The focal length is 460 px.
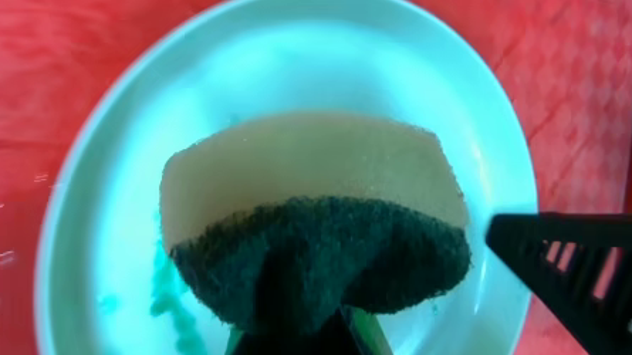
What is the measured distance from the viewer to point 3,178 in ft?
0.410

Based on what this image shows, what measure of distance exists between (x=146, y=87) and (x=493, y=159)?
0.467 feet

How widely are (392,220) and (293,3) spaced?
10.5 cm

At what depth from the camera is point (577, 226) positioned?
176 millimetres

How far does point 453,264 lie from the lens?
8.0cm

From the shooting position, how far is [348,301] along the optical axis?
0.276ft

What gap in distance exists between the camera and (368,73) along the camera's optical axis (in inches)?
6.83

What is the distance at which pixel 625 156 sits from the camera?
274mm

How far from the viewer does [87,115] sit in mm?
133

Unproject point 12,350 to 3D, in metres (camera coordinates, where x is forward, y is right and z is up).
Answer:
(0.132, -0.089, -0.050)

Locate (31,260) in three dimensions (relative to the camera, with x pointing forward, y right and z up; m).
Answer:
(0.131, -0.083, -0.024)

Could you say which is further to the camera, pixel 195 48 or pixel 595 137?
pixel 595 137

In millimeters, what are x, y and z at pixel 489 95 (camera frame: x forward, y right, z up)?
(188, 70, 33)

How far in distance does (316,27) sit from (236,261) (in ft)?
0.366

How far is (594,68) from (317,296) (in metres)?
0.241

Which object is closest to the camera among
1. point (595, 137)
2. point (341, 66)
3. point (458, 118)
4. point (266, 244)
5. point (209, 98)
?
point (266, 244)

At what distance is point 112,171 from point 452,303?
0.507 feet

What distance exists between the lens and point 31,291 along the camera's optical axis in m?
0.132

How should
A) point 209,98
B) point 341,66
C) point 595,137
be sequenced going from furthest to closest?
point 595,137 → point 341,66 → point 209,98

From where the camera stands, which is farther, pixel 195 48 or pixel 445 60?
pixel 445 60

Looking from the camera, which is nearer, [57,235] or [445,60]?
[57,235]

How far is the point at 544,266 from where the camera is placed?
0.610ft

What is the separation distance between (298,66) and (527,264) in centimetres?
12.3
